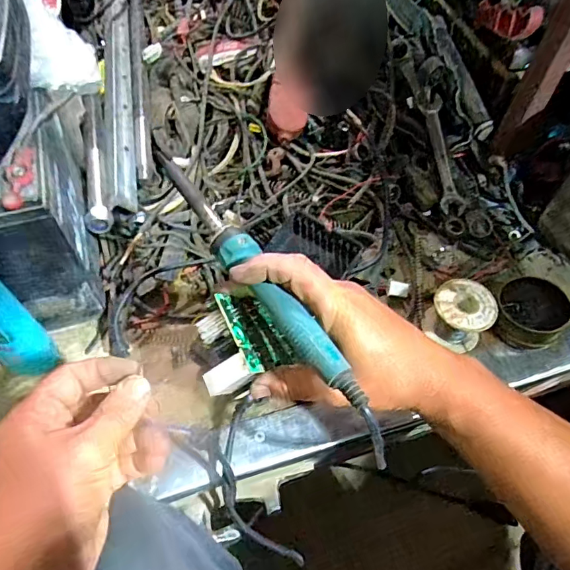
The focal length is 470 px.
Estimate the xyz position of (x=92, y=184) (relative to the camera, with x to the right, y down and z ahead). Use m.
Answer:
(-0.196, -0.102, 0.475)

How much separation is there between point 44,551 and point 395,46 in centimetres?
58.4

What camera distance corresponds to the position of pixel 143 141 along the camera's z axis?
1.768ft

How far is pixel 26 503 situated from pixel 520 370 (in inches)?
16.25

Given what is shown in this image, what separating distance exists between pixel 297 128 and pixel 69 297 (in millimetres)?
310

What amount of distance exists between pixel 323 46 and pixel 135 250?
13.99 inches

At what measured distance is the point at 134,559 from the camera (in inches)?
11.07

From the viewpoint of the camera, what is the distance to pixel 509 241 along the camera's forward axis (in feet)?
1.636

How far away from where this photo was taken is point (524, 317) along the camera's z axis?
44.7 centimetres

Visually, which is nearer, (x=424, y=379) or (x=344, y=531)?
(x=424, y=379)

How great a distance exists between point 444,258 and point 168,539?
14.53 inches

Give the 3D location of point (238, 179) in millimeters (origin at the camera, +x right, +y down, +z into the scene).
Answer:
(-53, -120, 531)

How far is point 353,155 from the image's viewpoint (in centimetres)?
51.9

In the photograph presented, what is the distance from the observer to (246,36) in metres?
0.629

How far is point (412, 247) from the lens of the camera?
49.9cm

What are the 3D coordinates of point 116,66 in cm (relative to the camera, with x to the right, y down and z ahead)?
(-21.1, -27.3, 58.4)

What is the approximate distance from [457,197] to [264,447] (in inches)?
12.86

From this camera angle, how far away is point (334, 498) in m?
0.658

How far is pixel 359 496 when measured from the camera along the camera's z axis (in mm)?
664

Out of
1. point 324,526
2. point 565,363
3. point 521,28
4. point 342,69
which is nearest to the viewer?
point 565,363

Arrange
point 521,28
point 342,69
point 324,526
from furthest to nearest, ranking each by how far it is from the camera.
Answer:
point 324,526
point 342,69
point 521,28

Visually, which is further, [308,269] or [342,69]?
[342,69]

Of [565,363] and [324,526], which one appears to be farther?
[324,526]
